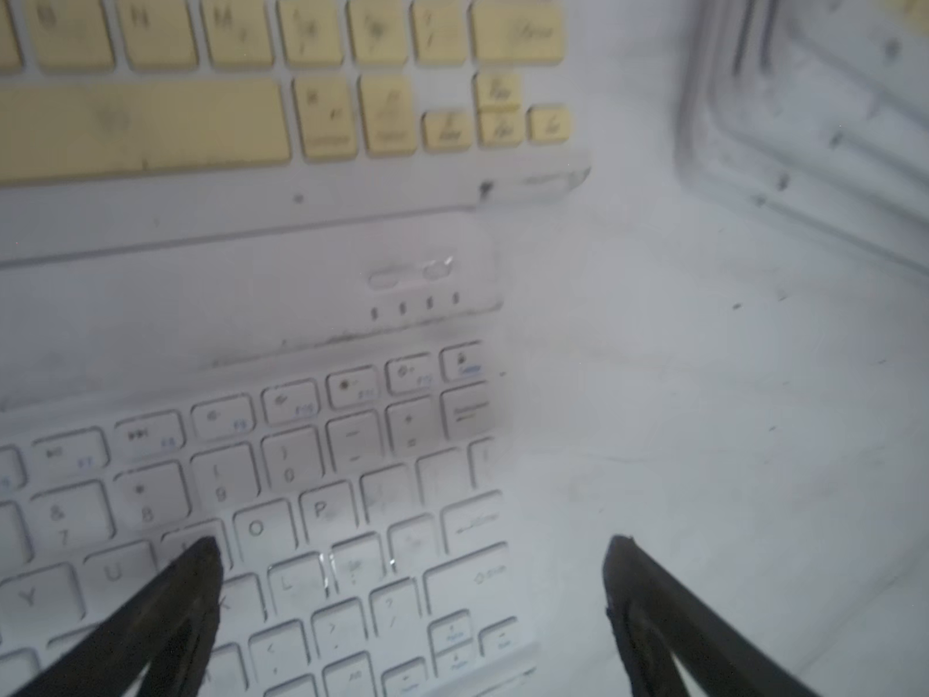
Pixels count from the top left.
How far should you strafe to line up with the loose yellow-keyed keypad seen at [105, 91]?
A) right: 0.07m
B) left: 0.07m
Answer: B) left: 0.07m
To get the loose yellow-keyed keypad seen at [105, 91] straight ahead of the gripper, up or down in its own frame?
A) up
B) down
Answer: A) up
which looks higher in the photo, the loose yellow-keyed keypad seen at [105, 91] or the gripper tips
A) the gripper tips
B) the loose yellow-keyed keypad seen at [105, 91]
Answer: B) the loose yellow-keyed keypad seen at [105, 91]
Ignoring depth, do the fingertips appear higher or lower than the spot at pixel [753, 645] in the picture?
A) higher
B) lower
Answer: A) higher
